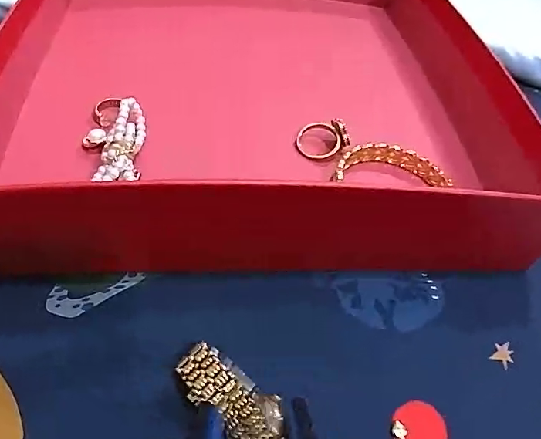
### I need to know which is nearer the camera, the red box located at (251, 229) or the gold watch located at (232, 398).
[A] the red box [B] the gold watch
B

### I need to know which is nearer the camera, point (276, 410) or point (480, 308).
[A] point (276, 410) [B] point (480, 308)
A

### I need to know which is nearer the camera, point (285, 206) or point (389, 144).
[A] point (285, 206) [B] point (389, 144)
A

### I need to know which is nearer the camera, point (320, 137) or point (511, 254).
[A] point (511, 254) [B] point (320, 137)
A

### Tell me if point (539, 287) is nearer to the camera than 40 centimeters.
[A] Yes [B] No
A

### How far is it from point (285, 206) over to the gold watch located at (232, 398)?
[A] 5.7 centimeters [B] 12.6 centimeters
A

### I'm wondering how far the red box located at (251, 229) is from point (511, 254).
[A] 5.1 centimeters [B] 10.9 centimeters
B

